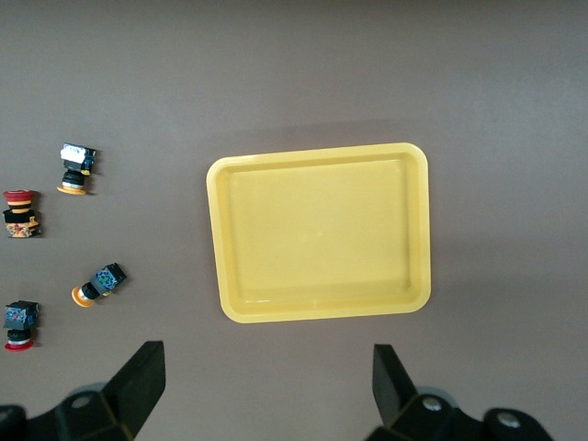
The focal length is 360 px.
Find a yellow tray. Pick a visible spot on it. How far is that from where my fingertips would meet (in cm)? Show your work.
Where the fingertips would meet: pixel (272, 351), depth: about 16.4 cm
Yellow tray: pixel (322, 230), depth: about 57.0 cm
Forward = object depth - fingertip depth = 57.0 - 16.4 = 40.6 cm
Right of the fingertips: about 5.2 cm
Down from the fingertips: about -4.7 cm
Straight-line distance = sqrt(forward^2 + right^2 + down^2) = sqrt(40.6^2 + 5.2^2 + (-4.7)^2) = 41.2 cm
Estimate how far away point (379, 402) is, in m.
0.137
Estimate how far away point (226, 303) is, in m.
0.569
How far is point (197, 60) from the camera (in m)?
0.541
